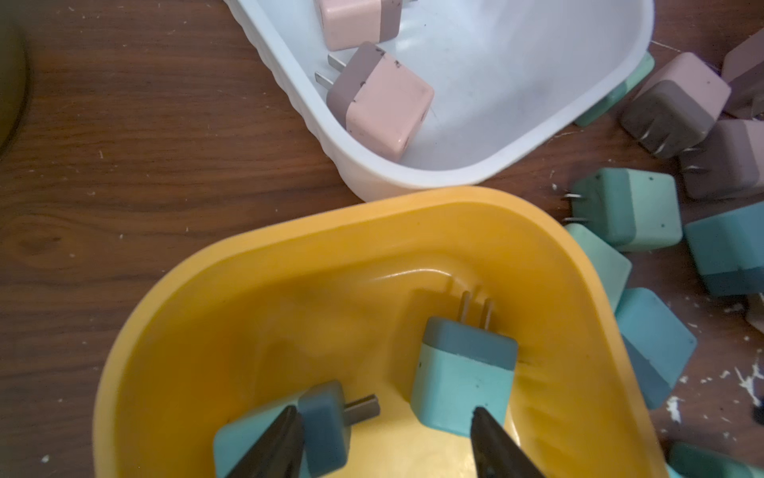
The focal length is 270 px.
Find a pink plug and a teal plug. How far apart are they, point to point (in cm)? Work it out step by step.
Pink plug: at (356, 22), depth: about 15.3 cm
Teal plug: at (624, 201), depth: about 14.7 cm
Gap across the image: about 17.7 cm
Depth gap = 15.3 - 14.7 = 0.6 cm
Total distance = sqrt(gap across the image^2 + depth gap^2) = sqrt(17.7^2 + 0.6^2) = 17.7 cm
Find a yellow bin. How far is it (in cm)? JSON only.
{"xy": [303, 302], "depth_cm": 14.0}
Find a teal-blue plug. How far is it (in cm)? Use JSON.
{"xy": [330, 417], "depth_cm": 9.1}
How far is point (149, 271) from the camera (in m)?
0.140
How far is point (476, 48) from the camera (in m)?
0.179
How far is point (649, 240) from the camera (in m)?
0.147
